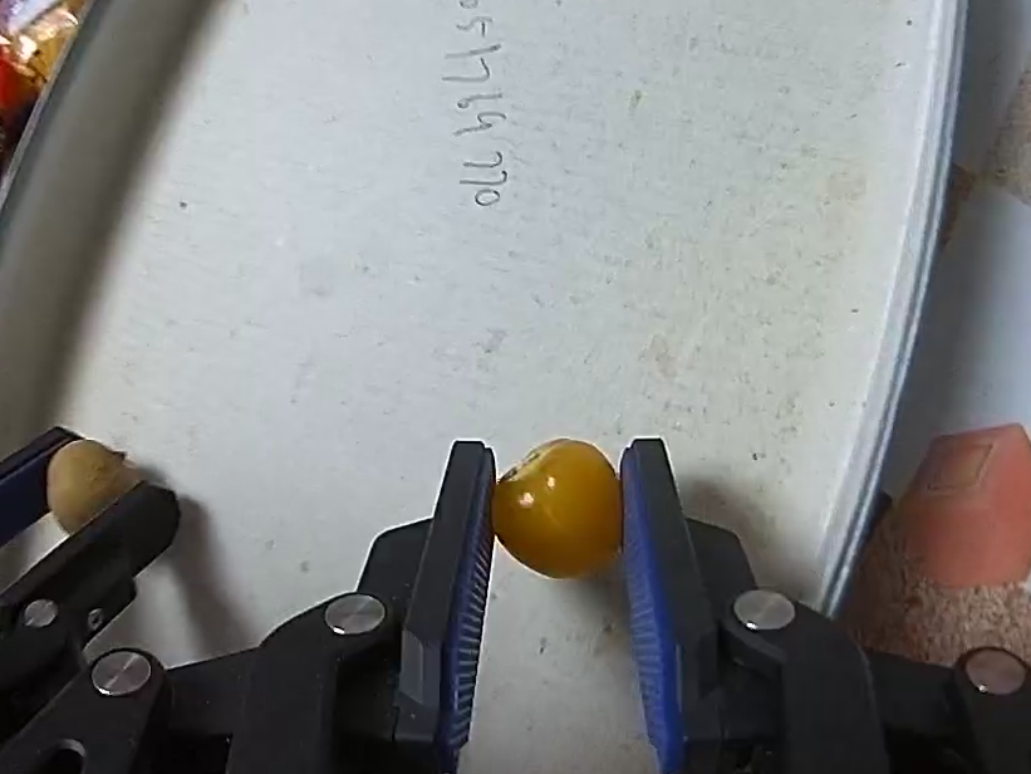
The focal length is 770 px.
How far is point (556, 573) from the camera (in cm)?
11.9
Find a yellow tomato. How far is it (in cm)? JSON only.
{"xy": [559, 517], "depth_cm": 11.7}
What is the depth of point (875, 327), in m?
0.13
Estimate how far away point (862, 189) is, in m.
0.14
